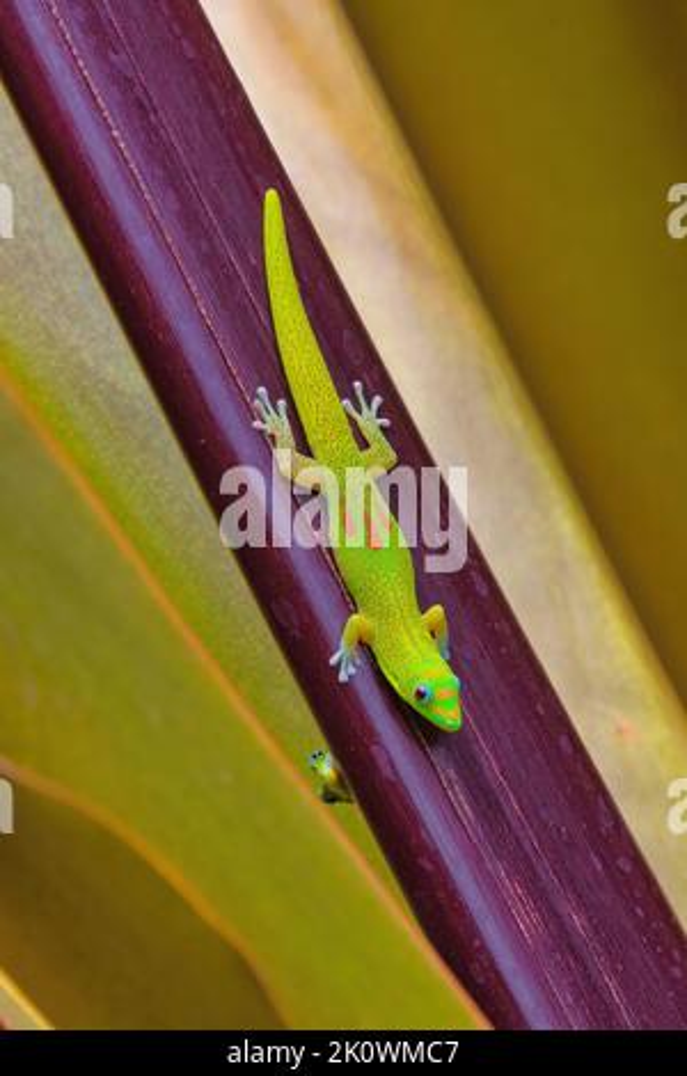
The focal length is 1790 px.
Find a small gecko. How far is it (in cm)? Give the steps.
Location: (351, 516)
Opposite edges: (264, 200), (447, 731)
Size in pixels = √((447 - 264)² + (731 - 200)²) = 562 px
Physical size ≈ 11.0 cm
Distance = focal length · physical size / size in pixels = 1790 · 11.0 / 562 = 35.0 cm
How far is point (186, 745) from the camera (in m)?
0.246
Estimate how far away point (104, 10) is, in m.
0.299
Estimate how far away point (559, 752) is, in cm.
29.2
